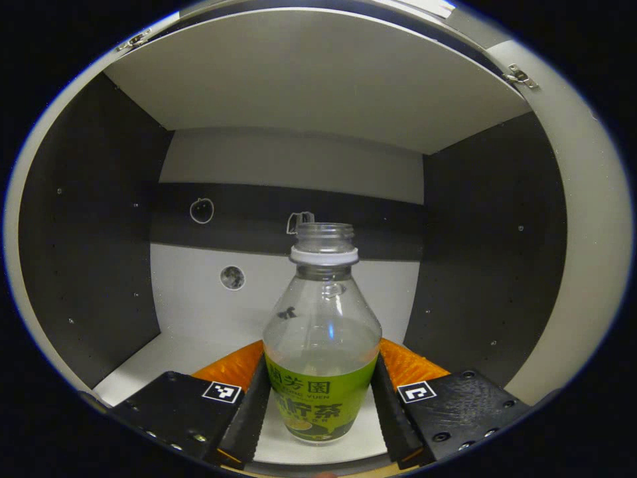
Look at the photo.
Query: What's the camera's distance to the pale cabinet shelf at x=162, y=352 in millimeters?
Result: around 248mm
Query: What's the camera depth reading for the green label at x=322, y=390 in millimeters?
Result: around 71mm
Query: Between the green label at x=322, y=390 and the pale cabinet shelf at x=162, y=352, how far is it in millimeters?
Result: around 364mm
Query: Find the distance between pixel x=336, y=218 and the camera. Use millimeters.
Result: around 327mm
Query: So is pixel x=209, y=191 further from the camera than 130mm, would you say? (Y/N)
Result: Y
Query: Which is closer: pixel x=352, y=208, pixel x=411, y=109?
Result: pixel x=411, y=109
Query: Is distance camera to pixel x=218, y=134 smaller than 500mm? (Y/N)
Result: Y
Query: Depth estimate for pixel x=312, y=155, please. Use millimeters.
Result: around 314mm
